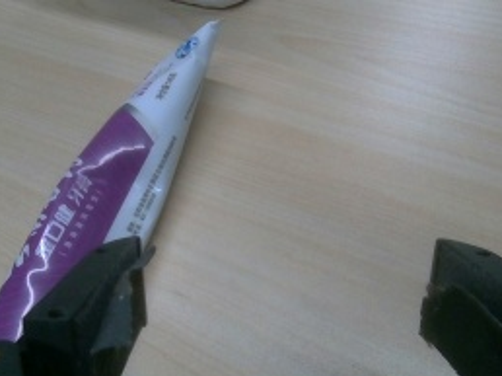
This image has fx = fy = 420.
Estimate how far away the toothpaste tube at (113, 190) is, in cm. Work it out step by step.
Physical size ≈ 3.6 cm
Edges: (70, 166), (156, 215)
Size in the image = √((156 − 70)² + (215 − 166)²) = 99 px
Distance from the camera = focal length × physical size / size in the image = 420 × 3.6 / 99 = 15.3 cm
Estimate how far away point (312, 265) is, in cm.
15.7
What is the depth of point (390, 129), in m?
0.191
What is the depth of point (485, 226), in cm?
15.9
